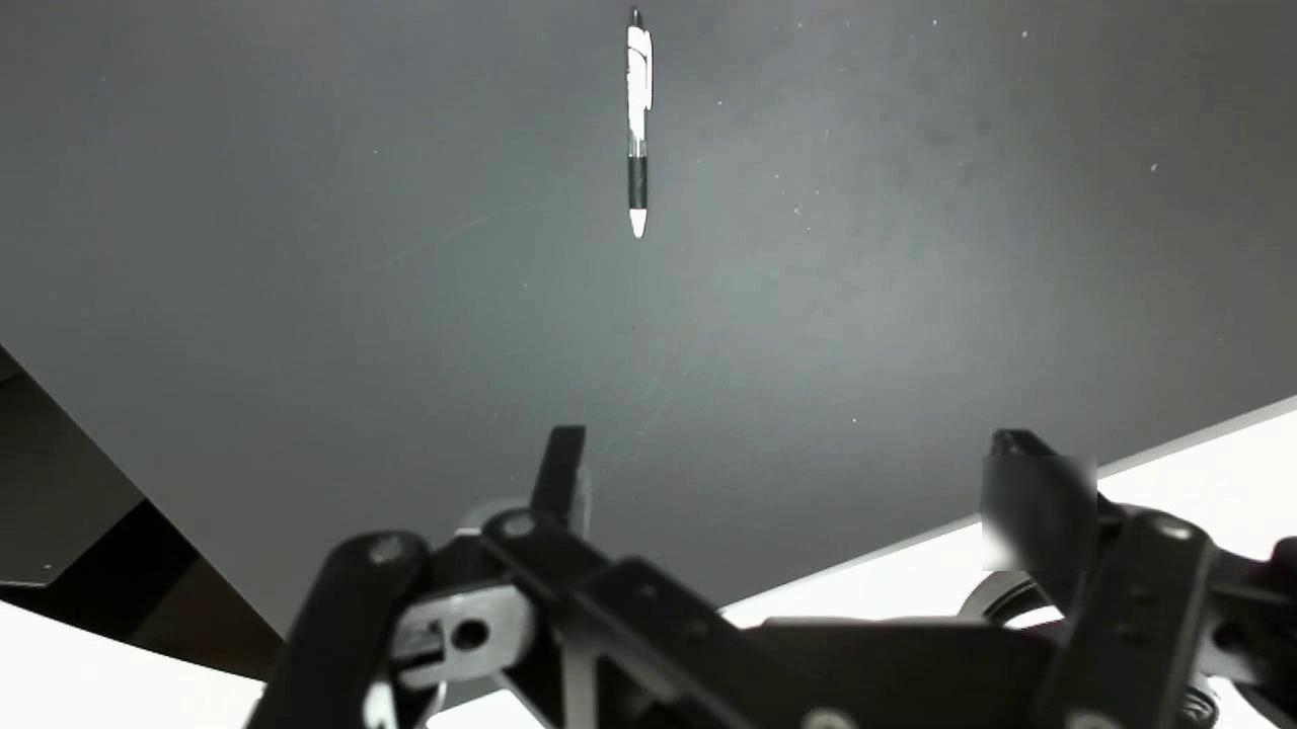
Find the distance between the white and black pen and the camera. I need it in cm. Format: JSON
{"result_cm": 46}

